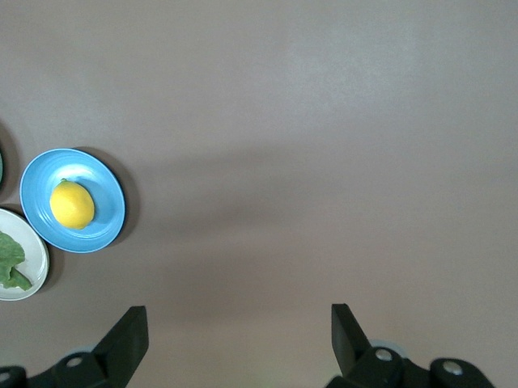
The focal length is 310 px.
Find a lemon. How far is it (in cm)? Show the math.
Pixel: (73, 208)
Opposite edges: (55, 188), (88, 222)
Size in pixels = sqrt((88 - 55)**2 + (222 - 188)**2) = 47 px
Real size ~ 7.8 cm
Depth = focal length * real size / size in pixels = 310 * 7.8 / 47 = 51.4 cm
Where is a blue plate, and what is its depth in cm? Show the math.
Pixel: (76, 166)
Opposite edges: (32, 160), (112, 240)
Size in pixels = sqrt((112 - 32)**2 + (240 - 160)**2) = 113 px
Real size ~ 19.8 cm
Depth = focal length * real size / size in pixels = 310 * 19.8 / 113 = 54.3 cm
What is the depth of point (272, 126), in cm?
52.7
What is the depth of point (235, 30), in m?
0.494
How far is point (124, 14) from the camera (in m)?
0.501
